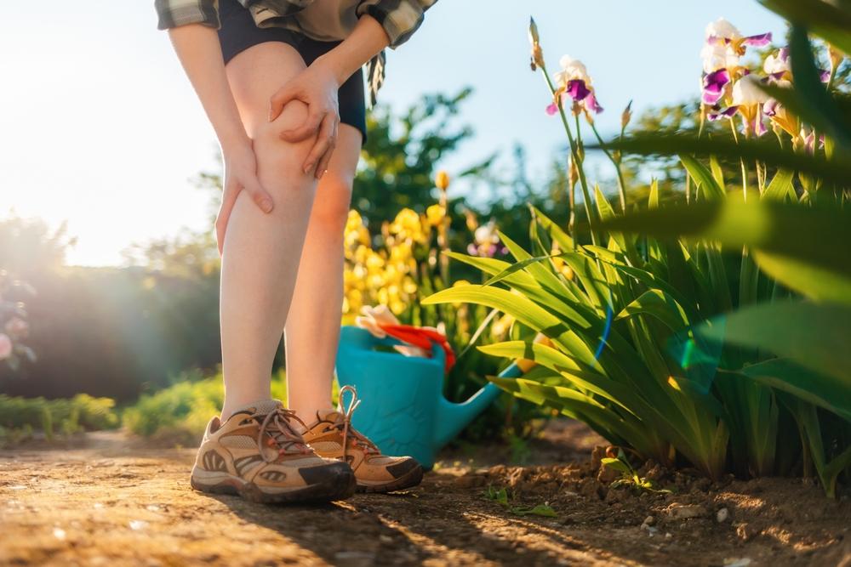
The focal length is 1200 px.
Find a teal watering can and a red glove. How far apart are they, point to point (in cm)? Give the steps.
Teal watering can: at (404, 395), depth ≈ 233.3 cm
Red glove: at (422, 340), depth ≈ 238.1 cm
Difference across the image ≈ 11.1 cm
Depth difference = 238.1 - 233.3 = 4.8 cm
Distance = √(difference across the image² + depth difference²) = √(11.1² + 4.8²) = 12.1 cm
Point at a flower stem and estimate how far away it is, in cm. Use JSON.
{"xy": [574, 156], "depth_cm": 191.4}
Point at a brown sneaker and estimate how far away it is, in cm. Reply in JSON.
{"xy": [266, 461], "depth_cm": 166.1}
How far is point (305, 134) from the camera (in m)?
1.744
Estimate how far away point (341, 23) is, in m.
1.930
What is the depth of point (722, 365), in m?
1.801
